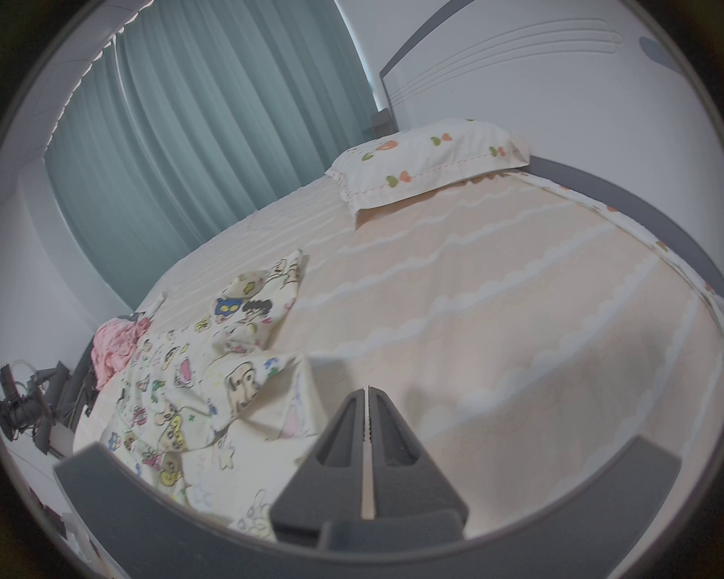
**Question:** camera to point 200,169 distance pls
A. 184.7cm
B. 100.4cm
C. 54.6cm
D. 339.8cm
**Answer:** B. 100.4cm

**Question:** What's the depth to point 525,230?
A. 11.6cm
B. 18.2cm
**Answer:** B. 18.2cm

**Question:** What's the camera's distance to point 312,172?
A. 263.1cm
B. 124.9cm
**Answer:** B. 124.9cm

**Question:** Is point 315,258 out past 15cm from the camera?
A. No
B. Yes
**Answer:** B. Yes

